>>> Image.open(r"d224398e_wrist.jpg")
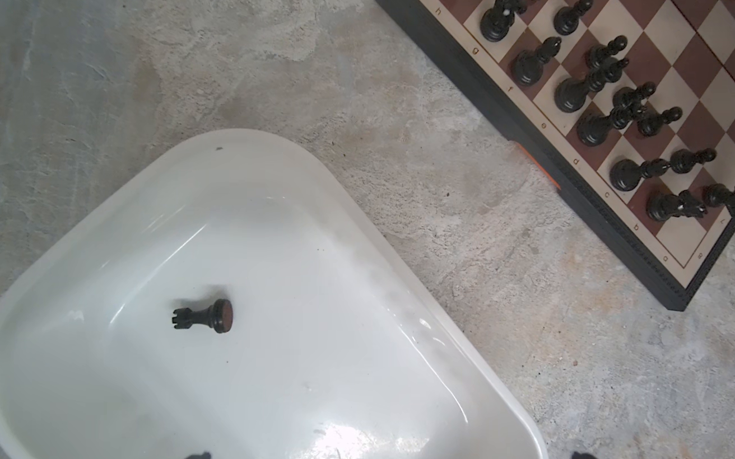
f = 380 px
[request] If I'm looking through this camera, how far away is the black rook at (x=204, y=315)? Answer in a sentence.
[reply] The black rook at (x=204, y=315) sits about 0.213 m away.
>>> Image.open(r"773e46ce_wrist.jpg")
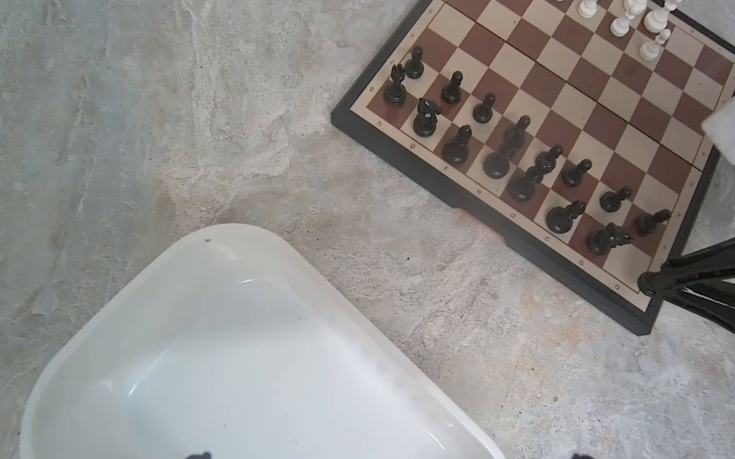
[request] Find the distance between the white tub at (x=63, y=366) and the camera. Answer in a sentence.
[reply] I'd estimate 0.198 m.
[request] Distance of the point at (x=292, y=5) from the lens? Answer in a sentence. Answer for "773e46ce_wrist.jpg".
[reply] The camera is 0.359 m from the point at (x=292, y=5).
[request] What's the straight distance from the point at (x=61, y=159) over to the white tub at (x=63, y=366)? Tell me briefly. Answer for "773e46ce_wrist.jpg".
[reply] Looks like 0.173 m.
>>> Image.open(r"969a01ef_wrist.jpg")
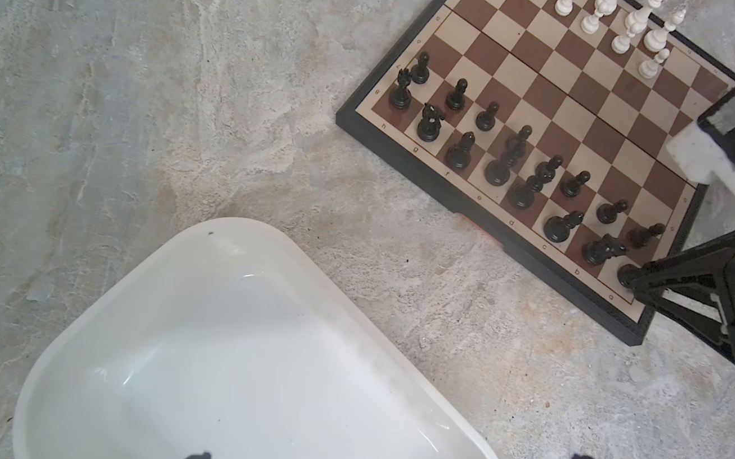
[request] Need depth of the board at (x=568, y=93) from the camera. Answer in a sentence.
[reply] Its depth is about 0.336 m.
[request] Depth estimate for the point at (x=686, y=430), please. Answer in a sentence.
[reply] That's 0.266 m.
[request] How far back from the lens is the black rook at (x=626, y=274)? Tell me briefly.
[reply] Roughly 0.279 m.
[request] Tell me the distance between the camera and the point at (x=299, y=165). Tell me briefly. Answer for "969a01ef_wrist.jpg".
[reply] Depth: 0.312 m.
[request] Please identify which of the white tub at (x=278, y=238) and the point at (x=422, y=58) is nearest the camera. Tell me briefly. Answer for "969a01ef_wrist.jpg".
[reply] Should be the white tub at (x=278, y=238).
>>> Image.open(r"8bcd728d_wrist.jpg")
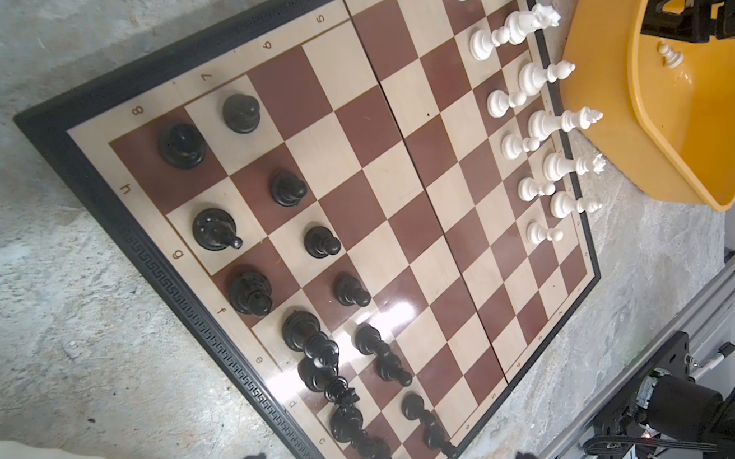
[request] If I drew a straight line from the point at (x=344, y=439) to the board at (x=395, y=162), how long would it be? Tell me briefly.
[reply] 0.153 m
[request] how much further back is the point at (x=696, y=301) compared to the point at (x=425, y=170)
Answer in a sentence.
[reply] My estimate is 0.250 m.
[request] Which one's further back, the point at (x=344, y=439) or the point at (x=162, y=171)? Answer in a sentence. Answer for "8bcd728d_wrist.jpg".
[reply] That's the point at (x=344, y=439).
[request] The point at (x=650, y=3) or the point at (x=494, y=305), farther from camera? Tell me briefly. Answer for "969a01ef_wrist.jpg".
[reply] The point at (x=650, y=3).
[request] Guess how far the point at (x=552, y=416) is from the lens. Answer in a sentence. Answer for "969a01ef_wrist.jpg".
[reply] It's about 0.263 m away.
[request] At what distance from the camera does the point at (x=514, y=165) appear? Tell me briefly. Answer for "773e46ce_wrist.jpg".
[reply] 0.301 m.
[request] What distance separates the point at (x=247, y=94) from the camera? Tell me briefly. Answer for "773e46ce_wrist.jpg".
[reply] Maybe 0.329 m.
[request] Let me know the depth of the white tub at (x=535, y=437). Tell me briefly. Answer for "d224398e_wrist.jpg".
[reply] 0.176 m.
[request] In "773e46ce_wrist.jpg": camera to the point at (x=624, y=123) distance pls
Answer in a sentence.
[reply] It's 0.319 m away.
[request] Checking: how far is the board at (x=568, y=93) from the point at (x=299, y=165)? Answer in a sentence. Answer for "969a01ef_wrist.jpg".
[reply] My estimate is 0.246 m.
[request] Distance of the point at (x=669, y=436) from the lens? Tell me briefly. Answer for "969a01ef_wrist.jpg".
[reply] Around 0.263 m.
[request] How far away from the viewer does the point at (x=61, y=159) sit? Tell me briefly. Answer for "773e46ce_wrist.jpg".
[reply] Somewhere near 0.304 m.
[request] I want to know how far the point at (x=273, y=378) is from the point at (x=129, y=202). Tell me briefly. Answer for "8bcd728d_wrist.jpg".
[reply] 0.102 m or so.
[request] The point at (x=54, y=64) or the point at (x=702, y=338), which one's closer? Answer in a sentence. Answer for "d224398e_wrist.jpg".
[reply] It's the point at (x=54, y=64).
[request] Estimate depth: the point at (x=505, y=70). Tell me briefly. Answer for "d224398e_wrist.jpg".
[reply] About 0.241 m.
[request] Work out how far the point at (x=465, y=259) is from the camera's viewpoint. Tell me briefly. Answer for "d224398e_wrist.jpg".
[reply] Roughly 0.247 m from the viewpoint.
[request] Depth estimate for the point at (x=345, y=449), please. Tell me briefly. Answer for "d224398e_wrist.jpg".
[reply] 0.227 m or so.
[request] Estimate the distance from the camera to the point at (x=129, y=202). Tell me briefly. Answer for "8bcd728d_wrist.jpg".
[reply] Depth: 0.163 m.
